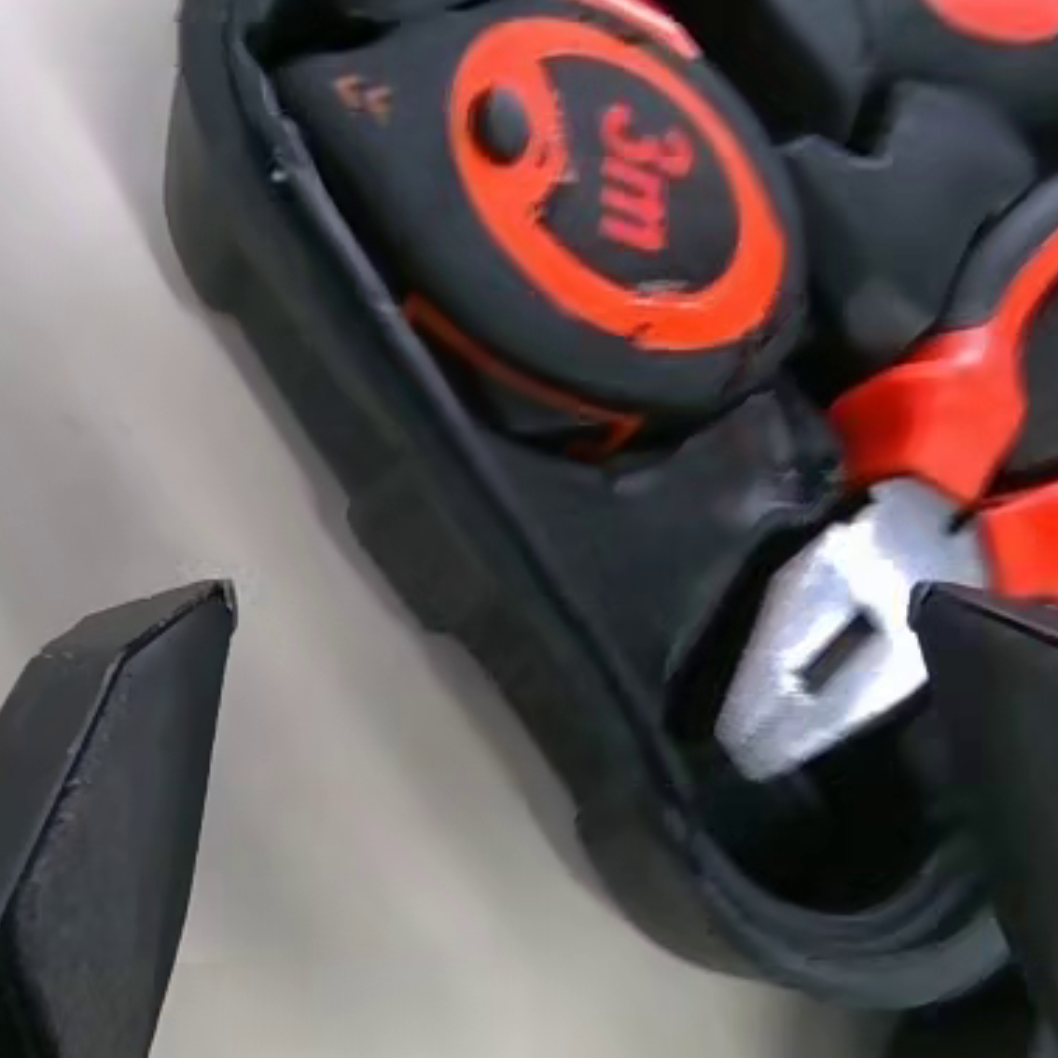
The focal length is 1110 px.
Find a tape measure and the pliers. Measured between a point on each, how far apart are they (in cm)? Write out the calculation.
Tape measure: at (580, 216), depth ≈ 12.5 cm
Pliers: at (927, 432), depth ≈ 14.4 cm
Offset across the image ≈ 5.2 cm
Depth offset = 14.4 - 12.5 = 1.9 cm
Total distance = √(offset across the image² + depth offset²) = √(5.2² + 1.9²) = 5.5 cm
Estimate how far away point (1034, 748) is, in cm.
8.3
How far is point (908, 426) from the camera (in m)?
0.144
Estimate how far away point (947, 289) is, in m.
0.153
